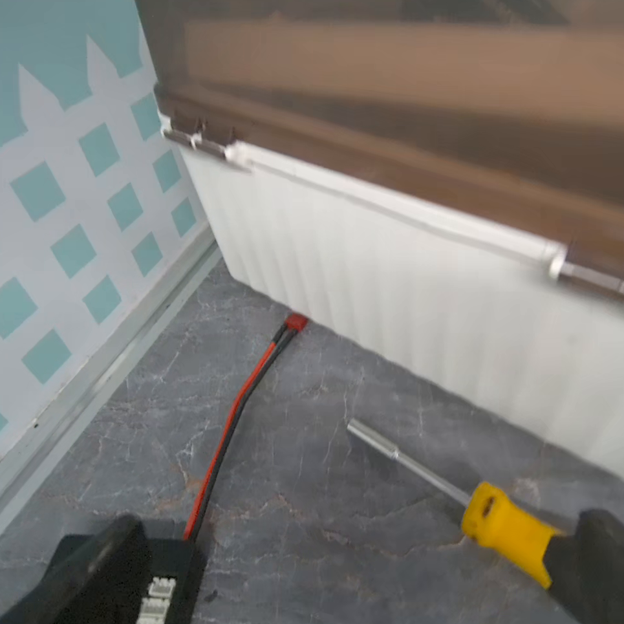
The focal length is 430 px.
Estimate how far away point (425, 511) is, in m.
0.225
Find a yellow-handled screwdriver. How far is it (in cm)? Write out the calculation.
Position in the image: (505, 521)
Endpoints: (348, 422), (544, 553)
Size in pixels = sqrt((544 - 348)^2 + (553 - 422)^2) = 236 px
Actual size ≈ 11.5 cm
Depth = focal length * actual size / size in pixels = 430 * 11.5 / 236 = 21.0 cm
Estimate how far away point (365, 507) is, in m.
0.227
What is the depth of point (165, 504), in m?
0.235
